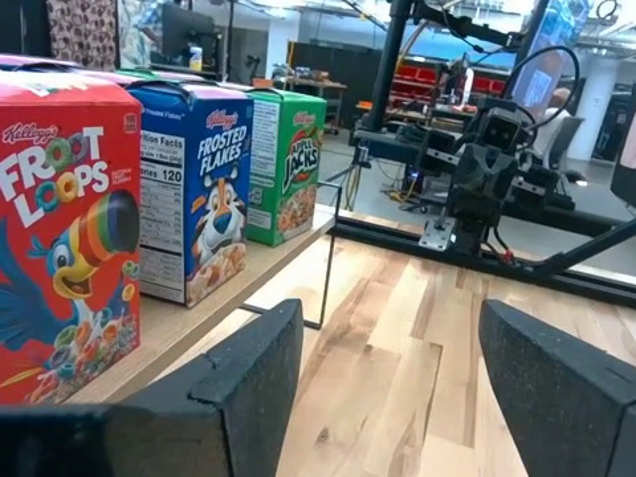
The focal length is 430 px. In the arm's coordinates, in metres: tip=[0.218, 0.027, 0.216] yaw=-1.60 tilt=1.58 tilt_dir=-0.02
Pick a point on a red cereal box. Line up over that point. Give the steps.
Red cereal box: at (33, 133)
Spot straight below the gripper: below the picture
Gap right in the picture ≈ -0.116 m
Gap up in the picture ≈ 0.040 m
Picture right, in the arm's axes = (cos(yaw), sin(yaw)) = (cos(-1.60), sin(-1.60)) = (-0.029, -1.000)
Picture up, in the arm's axes = (-sin(yaw), cos(yaw)) = (1.000, -0.029)
Move = gap right × picture right + gap up × picture up = -0.116 × (-0.029, -1.000) + 0.040 × (1.000, -0.029) = (0.043, 0.115) m
New position = tip + move = (0.218, 0.027) + (0.043, 0.115) = (0.261, 0.142) m
Distance to move = √(0.043² + 0.115²) = 0.123 m
Already lined up (within 0.02 m)? 0.123 ≥ 0.02, so no
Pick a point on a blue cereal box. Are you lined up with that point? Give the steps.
Blue cereal box: at (198, 117)
Spot straight below the gripper: below the picture
Gap right in the picture ≈ -0.097 m
Gap up in the picture ≈ 0.133 m
Picture right, in the arm's axes = (cos(yaw), sin(yaw)) = (cos(-1.60), sin(-1.60)) = (-0.029, -1.000)
Picture up, in the arm's axes = (-sin(yaw), cos(yaw)) = (1.000, -0.029)
Move = gap right × picture right + gap up × picture up = -0.097 × (-0.029, -1.000) + 0.133 × (1.000, -0.029) = (0.136, 0.093) m
New position = tip + move = (0.218, 0.027) + (0.136, 0.093) = (0.354, 0.120) m
Distance to move = √(0.136² + 0.093²) = 0.165 m
Lined up (within 0.02 m)? 0.165 ≥ 0.02, so no
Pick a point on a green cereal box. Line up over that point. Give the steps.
Green cereal box: at (289, 113)
Spot straight below the gripper: below the picture
Gap right in the picture ≈ -0.066 m
Gap up in the picture ≈ 0.248 m
Picture right, in the arm's axes = (cos(yaw), sin(yaw)) = (cos(-1.60), sin(-1.60)) = (-0.029, -1.000)
Picture up, in the arm's axes = (-sin(yaw), cos(yaw)) = (1.000, -0.029)
Move = gap right × picture right + gap up × picture up = -0.066 × (-0.029, -1.000) + 0.248 × (1.000, -0.029) = (0.250, 0.059) m
New position = tip + move = (0.218, 0.027) + (0.250, 0.059) = (0.468, 0.086) m
Distance to move = √(0.250² + 0.059²) = 0.257 m
Already lined up (within 0.02 m)? 0.257 ≥ 0.02, so no
